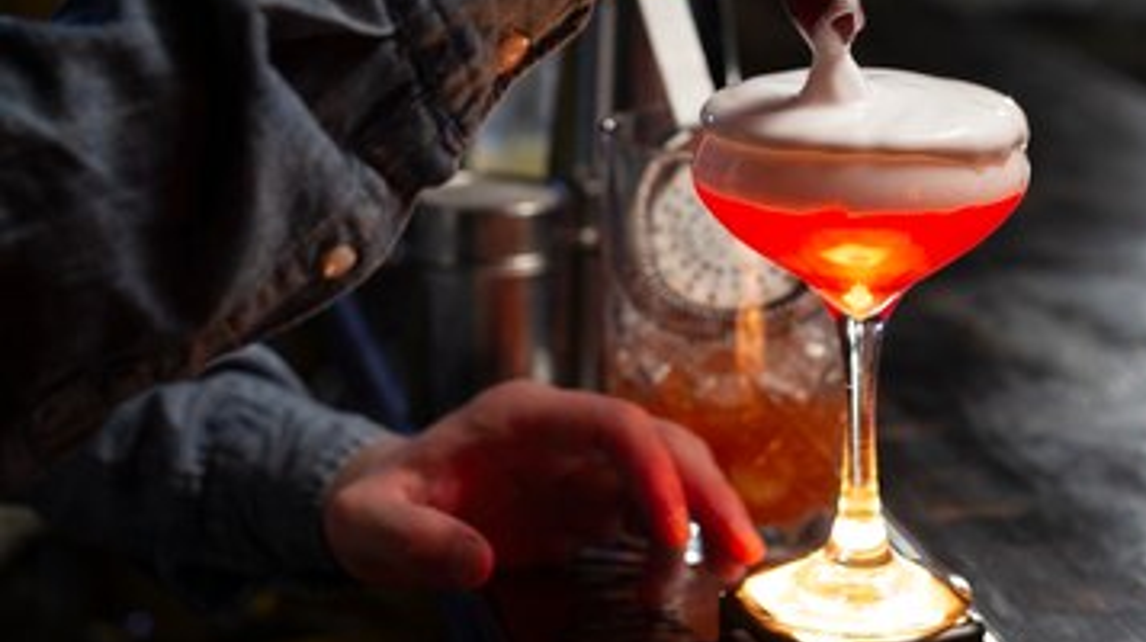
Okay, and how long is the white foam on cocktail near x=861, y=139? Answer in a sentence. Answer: Based on the photo, the length of the white foam on cocktail near x=861, y=139 is estimated at 3.7 inches.
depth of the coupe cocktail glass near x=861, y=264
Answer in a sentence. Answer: The distance from the camera to the coupe cocktail glass near x=861, y=264 is 45.3 inches.
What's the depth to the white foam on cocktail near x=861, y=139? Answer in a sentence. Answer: The estimated depth of the white foam on cocktail near x=861, y=139 from the camera is 44.1 inches.
